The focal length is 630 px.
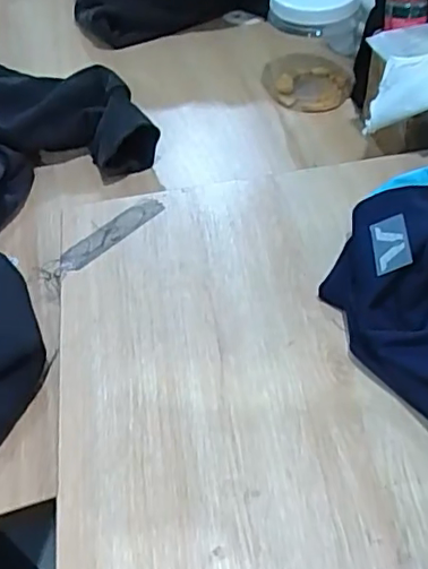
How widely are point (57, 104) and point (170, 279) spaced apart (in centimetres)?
25.9

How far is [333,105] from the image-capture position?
0.698m

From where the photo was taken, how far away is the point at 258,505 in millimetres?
384

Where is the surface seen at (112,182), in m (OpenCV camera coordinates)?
(-0.102, -0.104, 0.648)

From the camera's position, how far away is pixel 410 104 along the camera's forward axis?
51.9 cm

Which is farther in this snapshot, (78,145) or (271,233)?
(78,145)

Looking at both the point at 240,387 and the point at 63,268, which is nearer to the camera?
the point at 240,387

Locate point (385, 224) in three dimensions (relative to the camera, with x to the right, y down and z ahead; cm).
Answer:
(12.5, -4.4, 45.2)

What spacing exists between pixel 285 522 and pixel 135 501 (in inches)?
3.56

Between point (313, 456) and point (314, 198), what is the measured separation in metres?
0.231

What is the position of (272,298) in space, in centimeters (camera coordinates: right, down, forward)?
(4.4, 1.0, 47.6)

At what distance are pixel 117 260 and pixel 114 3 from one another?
1.423ft

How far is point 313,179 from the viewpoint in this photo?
556mm

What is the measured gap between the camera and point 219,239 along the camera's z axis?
1.711ft

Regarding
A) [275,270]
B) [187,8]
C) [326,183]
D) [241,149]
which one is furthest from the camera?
[187,8]

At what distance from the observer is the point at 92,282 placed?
504 mm

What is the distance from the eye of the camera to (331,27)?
0.622 m

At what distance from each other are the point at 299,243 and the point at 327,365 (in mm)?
113

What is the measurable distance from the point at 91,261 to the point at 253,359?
0.161 metres

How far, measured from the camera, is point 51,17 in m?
0.868

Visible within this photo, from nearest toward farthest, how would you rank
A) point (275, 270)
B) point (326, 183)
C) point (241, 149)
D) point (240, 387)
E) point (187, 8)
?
point (240, 387) < point (275, 270) < point (326, 183) < point (241, 149) < point (187, 8)

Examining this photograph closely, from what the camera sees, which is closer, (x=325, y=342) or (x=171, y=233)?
(x=325, y=342)

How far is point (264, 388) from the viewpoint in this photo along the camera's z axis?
433 millimetres
